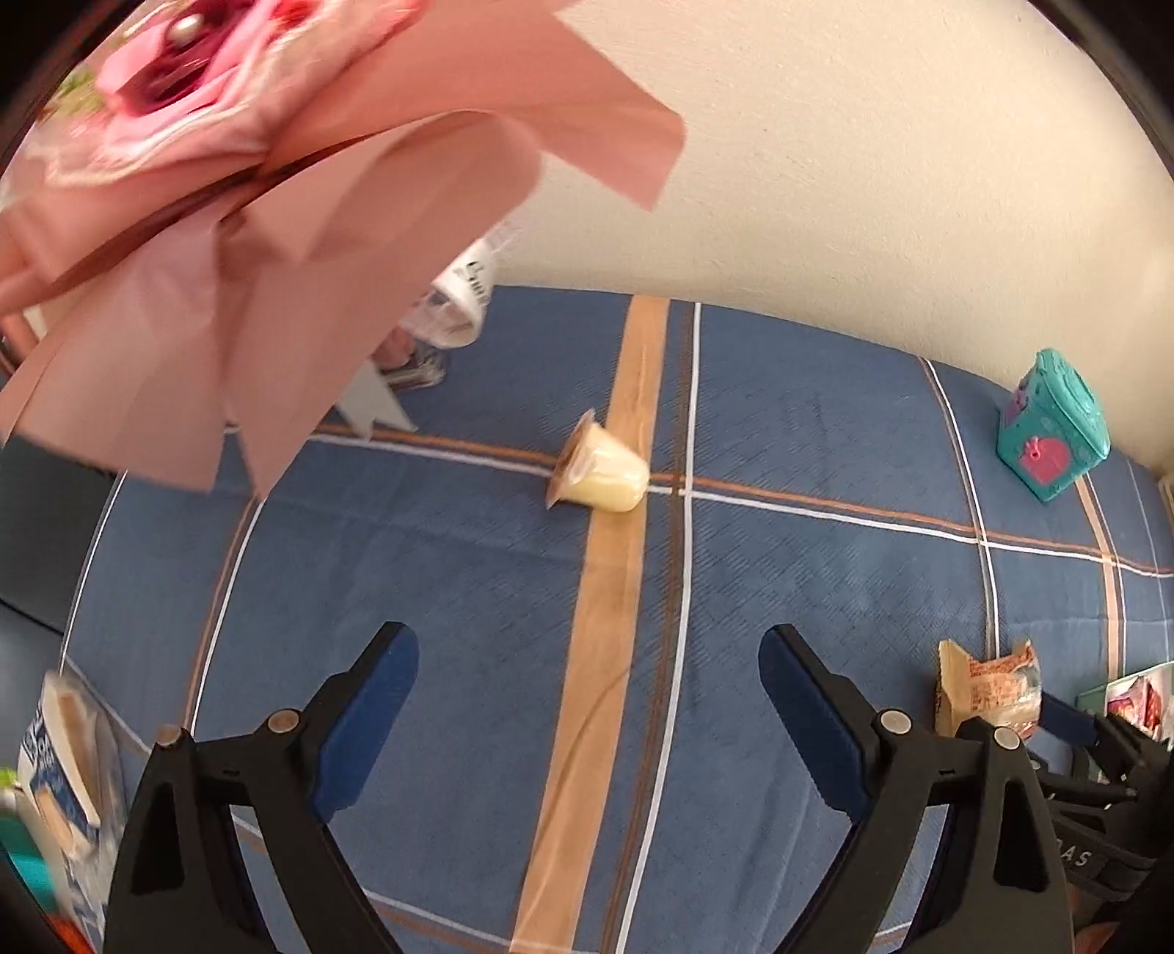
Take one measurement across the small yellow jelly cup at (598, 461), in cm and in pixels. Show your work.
Real size ≈ 3.9 cm
Edges: (596, 510), (601, 425)
Size in pixels = √((601 − 596)² + (510 − 425)²) = 85 px
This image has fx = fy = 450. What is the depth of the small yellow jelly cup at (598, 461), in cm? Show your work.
Depth = focal length × real size ÷ size in pixels = 450 × 3.9 ÷ 85 = 20.6 cm
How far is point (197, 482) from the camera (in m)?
0.123
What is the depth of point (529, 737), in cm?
16.1
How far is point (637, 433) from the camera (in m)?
0.229
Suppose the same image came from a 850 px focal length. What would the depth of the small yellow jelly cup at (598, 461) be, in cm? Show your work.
Depth = focal length × real size ÷ size in pixels = 850 × 3.9 ÷ 85 = 39.0 cm
